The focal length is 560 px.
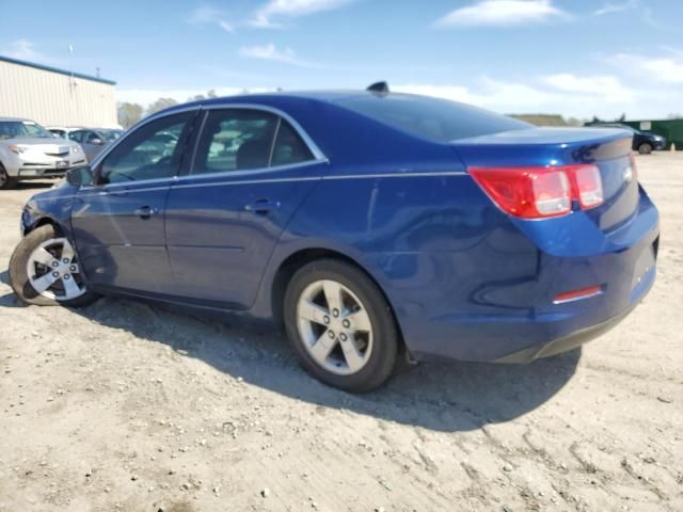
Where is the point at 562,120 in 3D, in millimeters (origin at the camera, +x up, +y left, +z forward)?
(12777, -20793, 53031)

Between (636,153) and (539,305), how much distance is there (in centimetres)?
3306

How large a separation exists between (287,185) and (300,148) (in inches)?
8.5

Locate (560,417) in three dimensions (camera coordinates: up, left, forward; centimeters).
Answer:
(-81, -110, 283)

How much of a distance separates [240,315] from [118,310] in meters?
1.51

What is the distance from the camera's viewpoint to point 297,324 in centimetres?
317

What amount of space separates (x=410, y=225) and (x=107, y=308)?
2944mm

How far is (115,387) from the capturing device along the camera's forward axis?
128 inches

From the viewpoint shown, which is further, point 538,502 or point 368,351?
point 368,351

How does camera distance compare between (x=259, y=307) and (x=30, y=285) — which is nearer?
(x=259, y=307)

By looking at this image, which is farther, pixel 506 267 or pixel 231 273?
pixel 231 273

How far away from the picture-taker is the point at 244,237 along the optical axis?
10.6 ft

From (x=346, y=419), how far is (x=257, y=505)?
712 mm

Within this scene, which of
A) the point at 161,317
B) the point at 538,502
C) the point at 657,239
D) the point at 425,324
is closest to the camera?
the point at 538,502

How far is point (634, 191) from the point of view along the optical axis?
300 cm

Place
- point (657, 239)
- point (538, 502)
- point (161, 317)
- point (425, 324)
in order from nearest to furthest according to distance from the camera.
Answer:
point (538, 502) → point (425, 324) → point (657, 239) → point (161, 317)

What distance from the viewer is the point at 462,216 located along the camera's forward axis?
2486 millimetres

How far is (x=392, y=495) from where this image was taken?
229 centimetres

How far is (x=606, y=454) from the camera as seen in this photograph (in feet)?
8.25

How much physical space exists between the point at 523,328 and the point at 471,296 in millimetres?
262

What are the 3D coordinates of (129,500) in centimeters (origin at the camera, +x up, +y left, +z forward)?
(-100, 86, 230)

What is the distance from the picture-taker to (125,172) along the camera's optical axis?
4039mm

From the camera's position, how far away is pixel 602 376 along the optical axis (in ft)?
10.7
